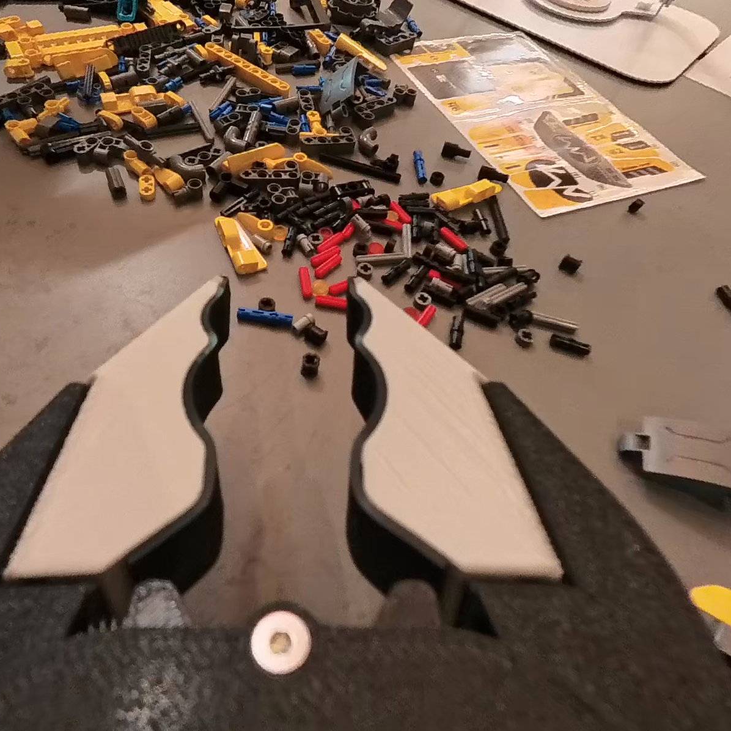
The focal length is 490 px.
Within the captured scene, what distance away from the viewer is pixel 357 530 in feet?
0.260

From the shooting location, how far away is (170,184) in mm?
226

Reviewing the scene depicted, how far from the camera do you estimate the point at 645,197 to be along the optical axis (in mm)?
310

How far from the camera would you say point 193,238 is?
22.2 centimetres

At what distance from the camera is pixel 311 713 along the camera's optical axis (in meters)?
0.050

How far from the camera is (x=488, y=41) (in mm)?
384

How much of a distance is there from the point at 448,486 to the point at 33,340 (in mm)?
177

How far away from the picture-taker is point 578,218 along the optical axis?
0.942 ft

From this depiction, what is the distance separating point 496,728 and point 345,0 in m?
0.426

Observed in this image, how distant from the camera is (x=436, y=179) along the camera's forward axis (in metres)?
0.277

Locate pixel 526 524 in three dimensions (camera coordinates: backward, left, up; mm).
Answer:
(-75, -21, -22)

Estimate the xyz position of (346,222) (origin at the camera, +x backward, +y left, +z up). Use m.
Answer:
(-0.243, 0.012, 0.073)

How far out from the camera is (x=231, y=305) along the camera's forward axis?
0.207m

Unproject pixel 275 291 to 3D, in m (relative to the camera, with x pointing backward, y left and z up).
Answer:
(-0.216, 0.043, 0.035)
